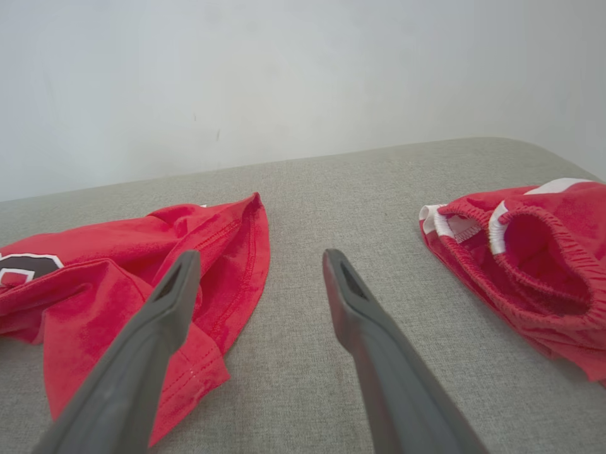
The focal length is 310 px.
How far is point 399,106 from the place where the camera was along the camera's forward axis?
20.60 inches

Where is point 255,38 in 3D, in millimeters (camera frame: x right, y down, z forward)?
(-71, -279, 449)

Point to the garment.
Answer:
[76, 284]

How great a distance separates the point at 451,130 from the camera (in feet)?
1.810

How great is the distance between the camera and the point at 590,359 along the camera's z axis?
0.504ft

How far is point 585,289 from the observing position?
154 mm

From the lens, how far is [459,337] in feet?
0.597

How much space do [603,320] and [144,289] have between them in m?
0.218

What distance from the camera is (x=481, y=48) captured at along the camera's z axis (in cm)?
48.2

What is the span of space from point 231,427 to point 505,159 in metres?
0.382

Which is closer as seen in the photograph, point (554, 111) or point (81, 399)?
point (81, 399)

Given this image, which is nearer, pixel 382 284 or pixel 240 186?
pixel 382 284

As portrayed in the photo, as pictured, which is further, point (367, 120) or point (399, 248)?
point (367, 120)

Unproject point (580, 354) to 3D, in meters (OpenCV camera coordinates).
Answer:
(0.133, 0.061, 0.156)

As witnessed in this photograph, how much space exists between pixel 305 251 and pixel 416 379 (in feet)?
0.582

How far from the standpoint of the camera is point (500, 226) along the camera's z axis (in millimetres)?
183

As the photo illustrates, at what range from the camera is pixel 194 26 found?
431 mm

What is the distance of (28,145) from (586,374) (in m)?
0.757
